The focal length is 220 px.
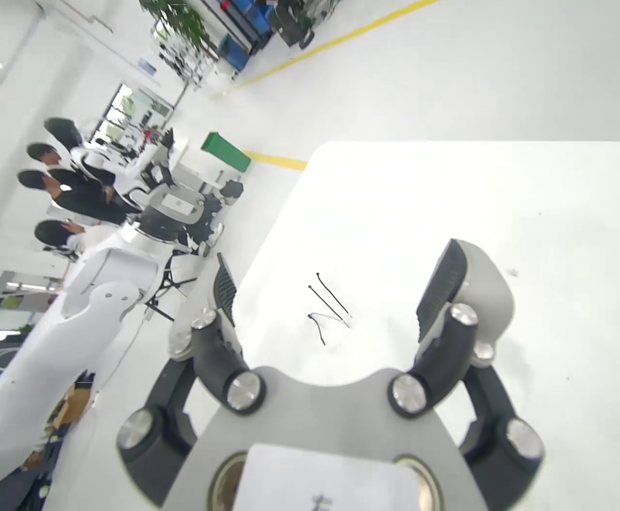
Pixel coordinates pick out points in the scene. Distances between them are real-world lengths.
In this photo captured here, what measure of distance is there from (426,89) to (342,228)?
1.443 m

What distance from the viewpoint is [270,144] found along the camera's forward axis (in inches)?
100.19

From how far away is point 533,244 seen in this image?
0.811ft

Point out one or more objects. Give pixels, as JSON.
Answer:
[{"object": "zip ties", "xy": [334, 294]}]

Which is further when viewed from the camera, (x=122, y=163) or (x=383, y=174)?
(x=122, y=163)

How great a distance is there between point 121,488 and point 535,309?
3267 mm

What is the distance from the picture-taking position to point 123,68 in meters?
4.928

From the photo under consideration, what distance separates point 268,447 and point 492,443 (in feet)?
0.201

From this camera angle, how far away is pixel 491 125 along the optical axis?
3.384 ft

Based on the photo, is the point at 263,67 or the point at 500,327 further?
the point at 263,67

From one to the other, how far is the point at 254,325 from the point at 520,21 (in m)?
1.910

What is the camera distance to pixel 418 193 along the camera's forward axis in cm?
36.5

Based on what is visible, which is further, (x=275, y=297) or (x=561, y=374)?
(x=275, y=297)

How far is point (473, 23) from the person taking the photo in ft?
4.346

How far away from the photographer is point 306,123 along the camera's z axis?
2.173m

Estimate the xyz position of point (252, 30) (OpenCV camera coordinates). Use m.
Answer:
(-1.437, -3.915, 4.061)

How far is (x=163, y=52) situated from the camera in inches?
192.84

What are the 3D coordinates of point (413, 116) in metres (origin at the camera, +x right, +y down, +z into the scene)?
(0.537, -0.773, 1.355)
